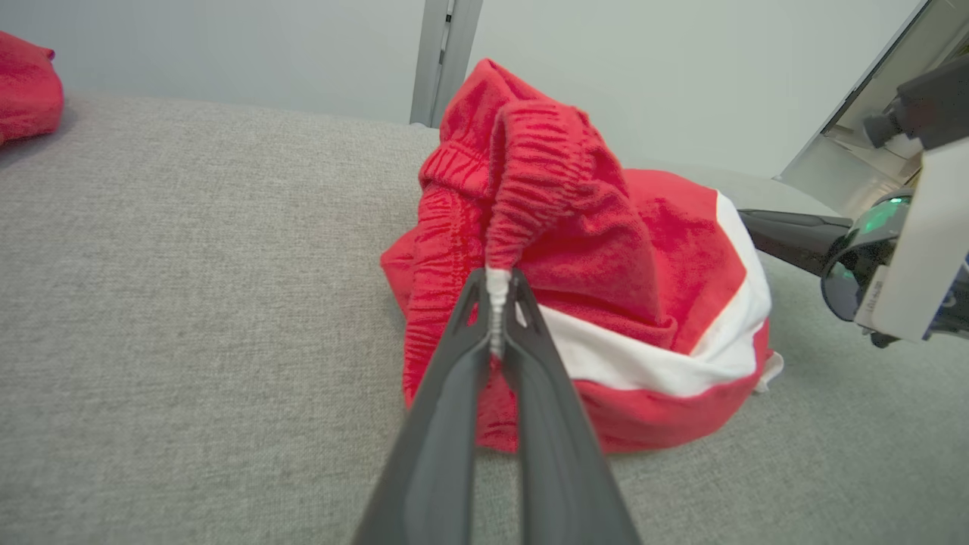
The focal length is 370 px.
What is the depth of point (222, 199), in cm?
17.8
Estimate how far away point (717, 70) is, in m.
0.70
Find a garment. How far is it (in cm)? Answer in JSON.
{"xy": [627, 244], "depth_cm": 10.3}
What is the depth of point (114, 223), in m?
0.15
